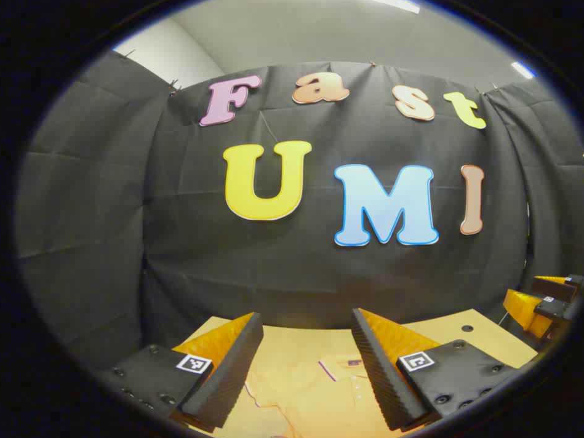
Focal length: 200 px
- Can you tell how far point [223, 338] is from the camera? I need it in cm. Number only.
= 10.0
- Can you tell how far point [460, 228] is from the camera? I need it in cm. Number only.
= 59.1
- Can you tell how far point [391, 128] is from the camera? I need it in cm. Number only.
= 71.6
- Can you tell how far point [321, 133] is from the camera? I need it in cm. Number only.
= 79.2
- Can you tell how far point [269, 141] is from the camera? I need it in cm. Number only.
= 82.9
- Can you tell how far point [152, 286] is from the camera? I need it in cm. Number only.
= 79.8
